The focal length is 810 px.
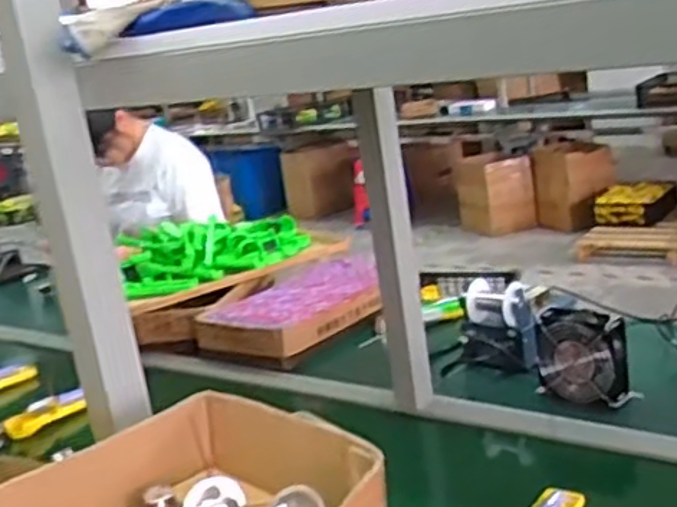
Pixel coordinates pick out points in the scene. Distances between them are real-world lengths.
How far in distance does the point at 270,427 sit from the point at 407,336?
44.8 centimetres

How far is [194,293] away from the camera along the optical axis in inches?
63.63

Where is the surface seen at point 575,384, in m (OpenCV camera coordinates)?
(0.317, 0.175, 1.060)

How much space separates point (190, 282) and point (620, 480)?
905 mm

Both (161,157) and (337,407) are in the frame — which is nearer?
(337,407)

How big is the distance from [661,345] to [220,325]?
0.726 meters

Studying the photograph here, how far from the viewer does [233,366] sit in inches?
56.60

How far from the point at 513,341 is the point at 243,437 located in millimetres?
576

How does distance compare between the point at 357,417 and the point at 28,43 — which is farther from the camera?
the point at 357,417

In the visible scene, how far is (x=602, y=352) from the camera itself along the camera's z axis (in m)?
1.019

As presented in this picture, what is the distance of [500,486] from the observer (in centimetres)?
124.0

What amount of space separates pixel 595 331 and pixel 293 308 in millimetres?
578

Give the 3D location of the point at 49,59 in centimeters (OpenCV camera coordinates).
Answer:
(-23.4, -16.1, 70.7)

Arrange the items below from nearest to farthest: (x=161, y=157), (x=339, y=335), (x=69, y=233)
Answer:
1. (x=69, y=233)
2. (x=339, y=335)
3. (x=161, y=157)

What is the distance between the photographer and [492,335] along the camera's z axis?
47.29 inches

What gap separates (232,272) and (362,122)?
69.5cm

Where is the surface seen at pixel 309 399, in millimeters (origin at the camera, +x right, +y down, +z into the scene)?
(-41, 231, 1318)

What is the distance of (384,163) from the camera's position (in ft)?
3.454

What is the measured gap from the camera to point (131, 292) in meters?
1.693

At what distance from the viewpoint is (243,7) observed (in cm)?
63.6

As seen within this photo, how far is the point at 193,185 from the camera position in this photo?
2057mm

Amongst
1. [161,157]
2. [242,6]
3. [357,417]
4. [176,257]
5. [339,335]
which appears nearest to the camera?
[242,6]

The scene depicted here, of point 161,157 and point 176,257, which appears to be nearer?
point 176,257
